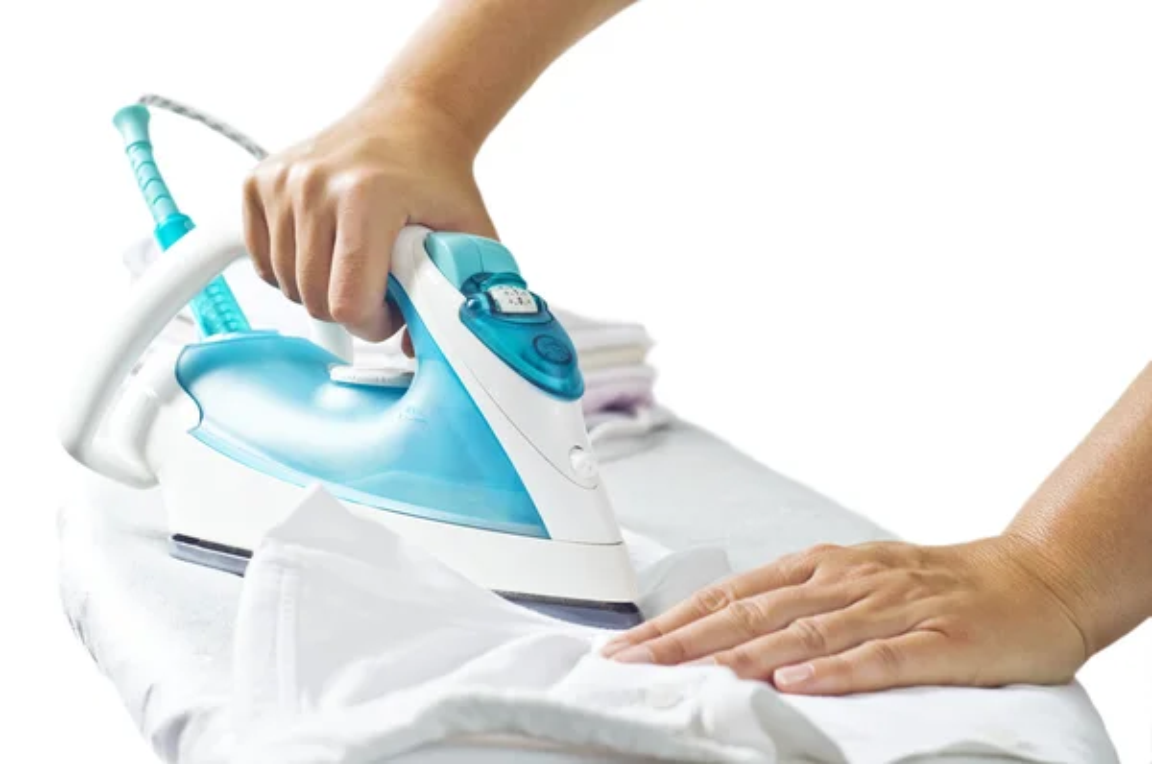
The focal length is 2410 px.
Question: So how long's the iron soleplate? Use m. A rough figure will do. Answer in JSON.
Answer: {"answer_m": 0.21}

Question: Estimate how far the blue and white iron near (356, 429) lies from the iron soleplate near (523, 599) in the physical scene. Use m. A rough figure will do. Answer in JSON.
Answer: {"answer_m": 0.13}

